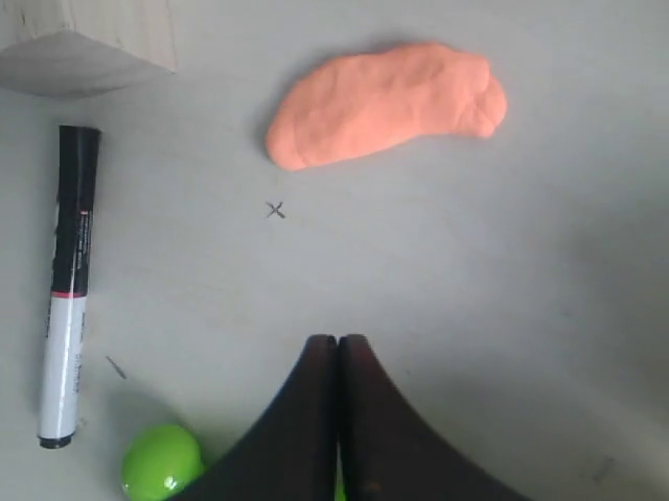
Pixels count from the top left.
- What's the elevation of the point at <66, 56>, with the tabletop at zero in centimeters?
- Around 4.3 centimeters.
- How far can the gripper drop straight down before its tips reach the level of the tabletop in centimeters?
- Around 7.9 centimeters.
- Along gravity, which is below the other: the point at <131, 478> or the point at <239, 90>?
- The point at <239, 90>.
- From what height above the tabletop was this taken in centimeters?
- Around 19.2 centimeters.
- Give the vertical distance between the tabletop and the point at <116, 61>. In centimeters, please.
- Around 2.7 centimeters.
